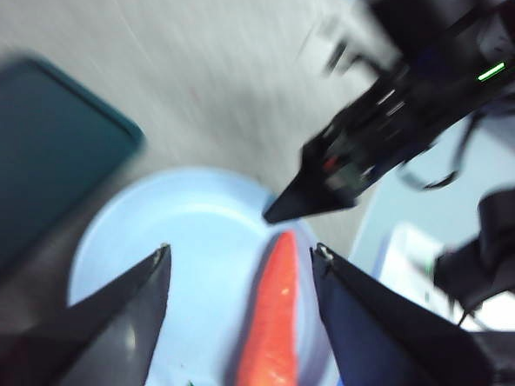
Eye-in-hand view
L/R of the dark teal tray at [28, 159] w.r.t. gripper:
left
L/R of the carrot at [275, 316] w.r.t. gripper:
right
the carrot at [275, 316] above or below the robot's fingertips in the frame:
below
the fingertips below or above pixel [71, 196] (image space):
below
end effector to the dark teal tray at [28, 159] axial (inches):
9
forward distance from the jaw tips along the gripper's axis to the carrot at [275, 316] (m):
0.16
